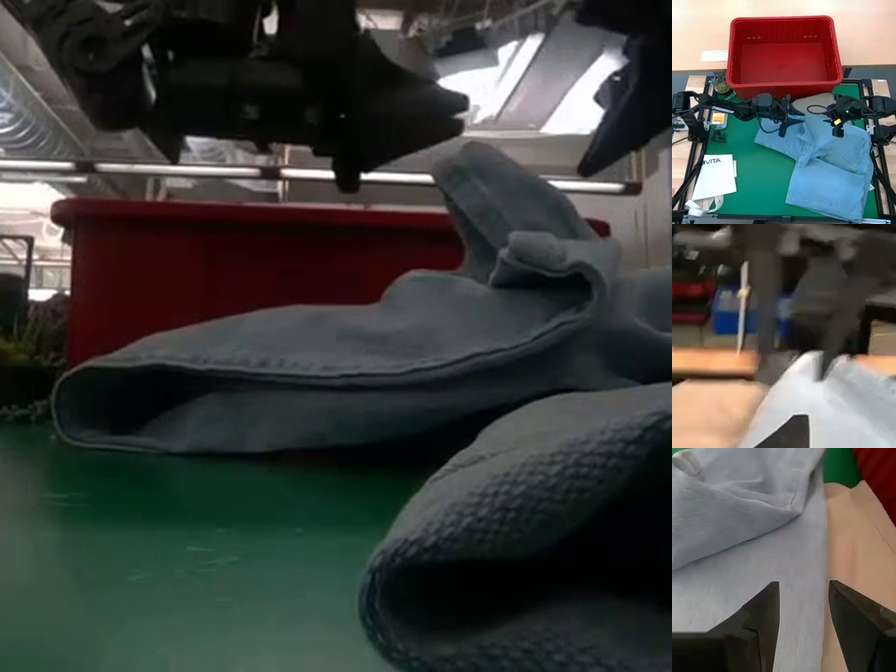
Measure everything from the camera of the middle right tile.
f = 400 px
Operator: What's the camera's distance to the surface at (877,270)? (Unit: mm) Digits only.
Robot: 203
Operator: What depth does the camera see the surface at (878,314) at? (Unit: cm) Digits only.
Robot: 82.3
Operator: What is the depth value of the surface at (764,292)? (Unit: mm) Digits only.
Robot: 210
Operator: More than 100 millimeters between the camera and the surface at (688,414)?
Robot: Yes.
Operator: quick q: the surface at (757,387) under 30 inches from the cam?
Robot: Yes.
